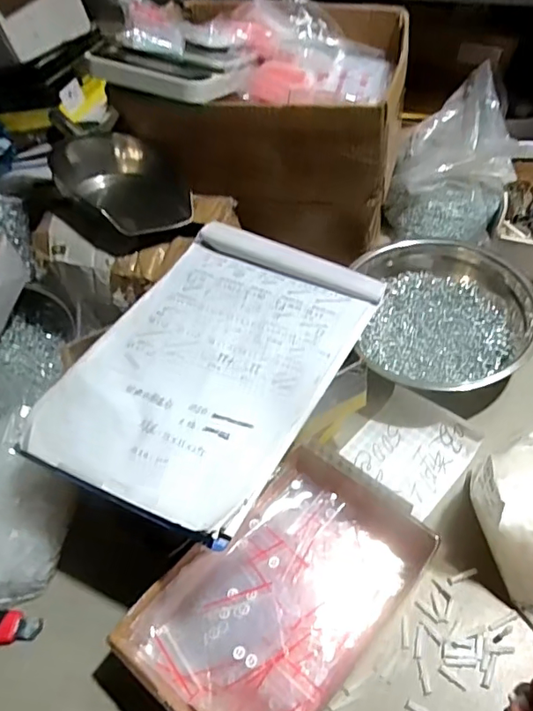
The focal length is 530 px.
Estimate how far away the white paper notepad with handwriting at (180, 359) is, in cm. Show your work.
Edge pixels: (278, 242), (114, 500)
True size ≈ 28.2 cm
Size in the image = √((278 − 114)² + (500 − 242)²) = 306 px
Distance from the camera = focal length × true size ÷ size in the image = 530 × 28.2 ÷ 306 = 48.8 cm
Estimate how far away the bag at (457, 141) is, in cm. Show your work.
Edge pixels: (487, 61), (436, 239)
True size ≈ 26.9 cm
Size in the image = √((487 − 436)² + (239 − 61)²) = 185 px
Distance from the camera = focal length × true size ÷ size in the image = 530 × 26.9 ÷ 185 = 77.1 cm
